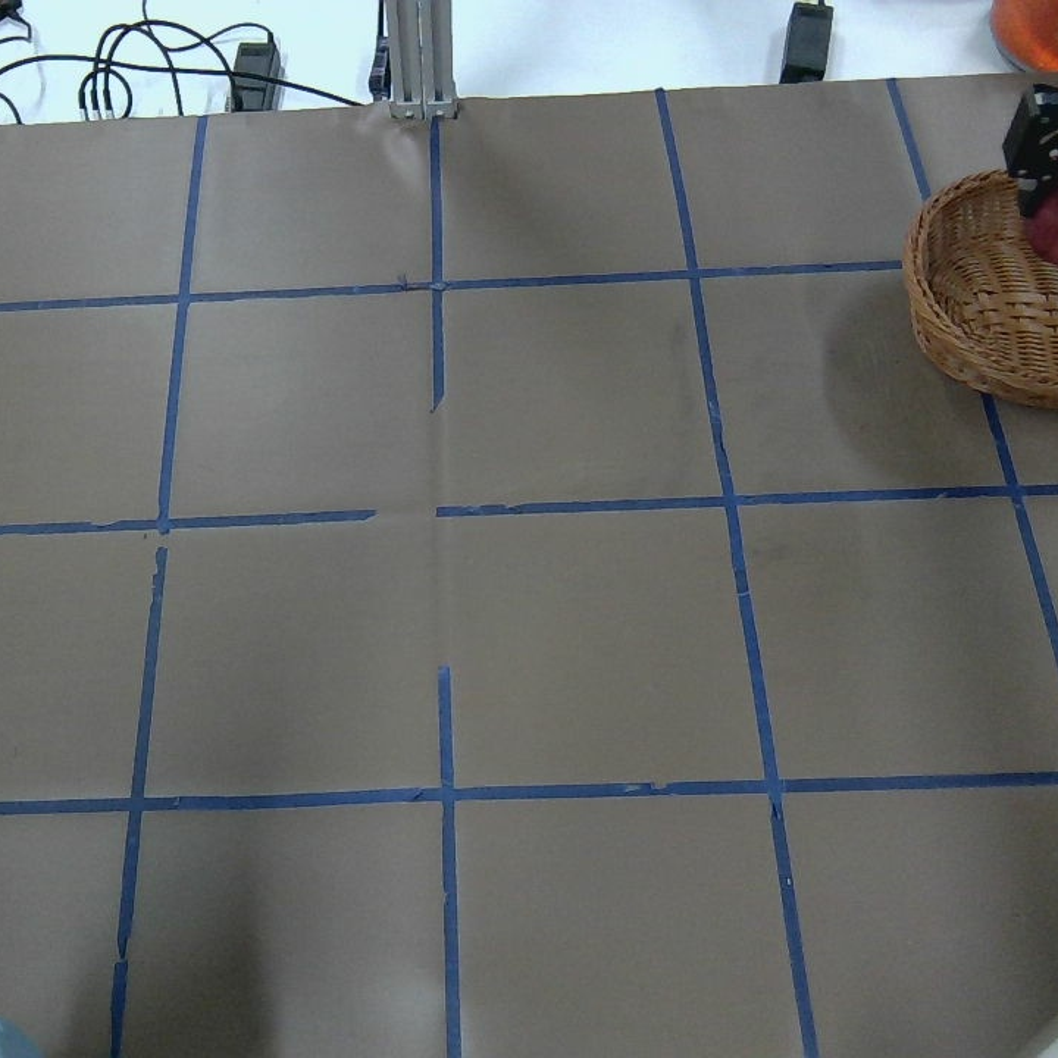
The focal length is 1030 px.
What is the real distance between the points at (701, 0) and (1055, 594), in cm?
81.2
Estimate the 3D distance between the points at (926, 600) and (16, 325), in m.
0.853
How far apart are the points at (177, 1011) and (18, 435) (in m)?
0.515
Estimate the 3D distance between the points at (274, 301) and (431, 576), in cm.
32.4
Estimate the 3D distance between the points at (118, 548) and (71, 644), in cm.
9.0
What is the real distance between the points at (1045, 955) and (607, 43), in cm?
102.5
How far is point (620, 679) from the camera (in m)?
0.814
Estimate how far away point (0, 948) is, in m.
0.758
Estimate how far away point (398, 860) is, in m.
0.768
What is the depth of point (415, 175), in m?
1.040
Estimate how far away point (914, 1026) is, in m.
0.706
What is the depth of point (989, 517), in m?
0.857
